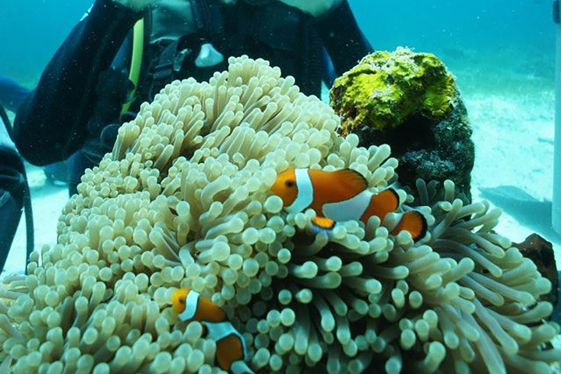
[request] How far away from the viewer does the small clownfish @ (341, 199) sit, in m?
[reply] 0.368 m
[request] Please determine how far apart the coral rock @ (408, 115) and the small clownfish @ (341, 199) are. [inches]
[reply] 5.2 in
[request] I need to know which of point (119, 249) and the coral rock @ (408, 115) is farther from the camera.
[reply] The coral rock @ (408, 115)
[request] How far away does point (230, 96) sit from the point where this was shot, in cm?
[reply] 48.5 cm
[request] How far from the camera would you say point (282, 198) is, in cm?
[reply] 37.0 cm
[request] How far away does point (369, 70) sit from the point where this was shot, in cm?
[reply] 48.8 cm
